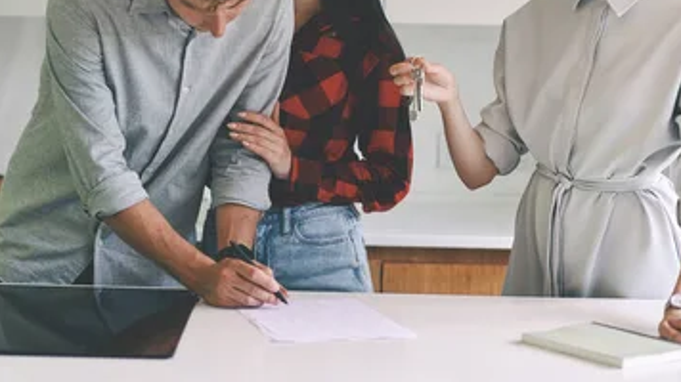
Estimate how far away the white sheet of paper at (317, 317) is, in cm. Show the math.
Endpoints: (241, 311), (414, 336)
Physical span ≈ 25.4 cm
Apparent span = √((414 - 241)² + (336 - 311)²) = 175 px
Focal length ≈ 1310 px
Distance = focal length · physical span / apparent span = 1310 · 25.4 / 175 = 190.1 cm
